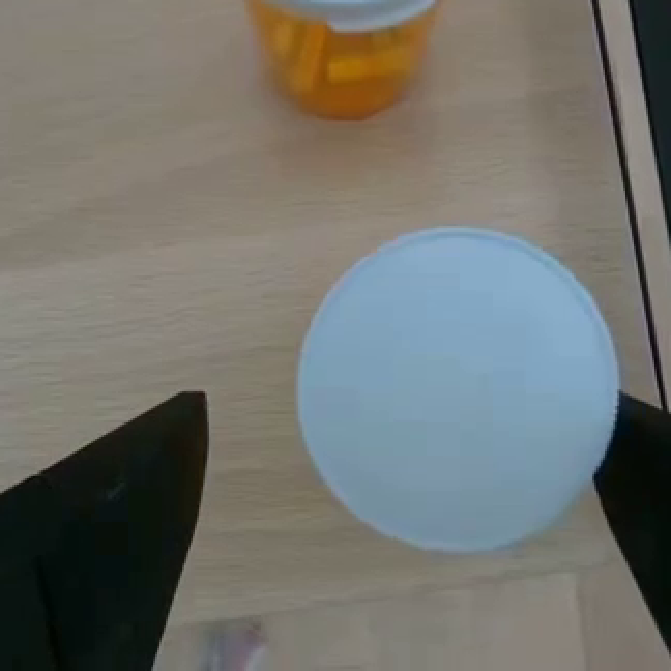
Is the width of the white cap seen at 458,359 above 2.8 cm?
yes
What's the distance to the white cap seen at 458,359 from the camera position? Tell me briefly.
The camera is separated from the white cap seen at 458,359 by 8.9 cm.
